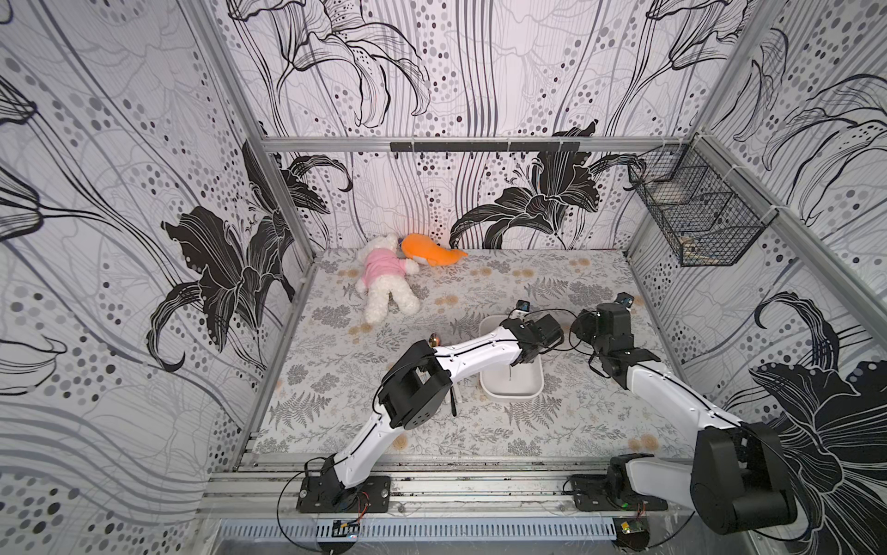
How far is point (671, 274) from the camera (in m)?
1.064
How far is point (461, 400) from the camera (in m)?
0.890
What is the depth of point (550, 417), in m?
0.861
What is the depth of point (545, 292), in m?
1.132
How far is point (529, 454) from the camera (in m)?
0.809
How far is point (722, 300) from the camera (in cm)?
85.9
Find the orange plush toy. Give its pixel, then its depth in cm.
(419, 246), 116.9 cm
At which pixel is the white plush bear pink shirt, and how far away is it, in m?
(384, 274), 1.047 m
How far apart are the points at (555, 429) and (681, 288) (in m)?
0.580
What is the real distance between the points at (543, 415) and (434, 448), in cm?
29.0
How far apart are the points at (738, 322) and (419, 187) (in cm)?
92.8
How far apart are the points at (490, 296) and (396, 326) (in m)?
0.322
